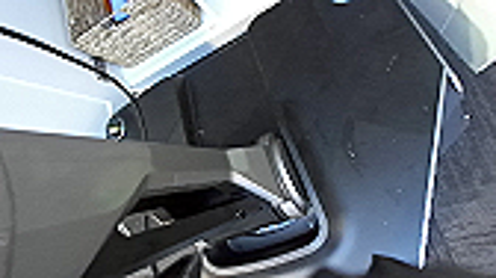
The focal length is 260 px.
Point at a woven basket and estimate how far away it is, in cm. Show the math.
Position in the image: (125, 42)
Edge pixels: (72, 34), (187, 34)
Size in pixels = 187 − 72 = 115 px
Actual size ≈ 30.9 cm
Distance from the camera = focal length × actual size ÷ size in pixels = 260 × 30.9 ÷ 115 = 69.9 cm
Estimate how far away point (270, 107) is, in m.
0.471
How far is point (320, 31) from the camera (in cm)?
42.4
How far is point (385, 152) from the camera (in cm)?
35.1
